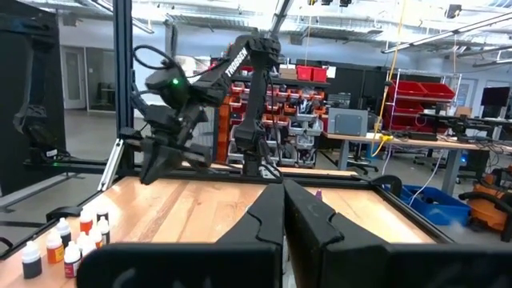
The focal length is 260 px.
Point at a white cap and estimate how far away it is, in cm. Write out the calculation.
Position in the image: (30, 254)
Opposite edges: (31, 241), (31, 262)
Size in pixels = 262 − 241 = 21 px
Physical size ≈ 2.7 cm
Depth = focal length × physical size / size in pixels = 260 × 2.7 / 21 = 33.4 cm
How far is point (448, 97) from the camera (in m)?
3.650
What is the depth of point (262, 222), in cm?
6.9
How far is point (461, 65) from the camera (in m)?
4.807
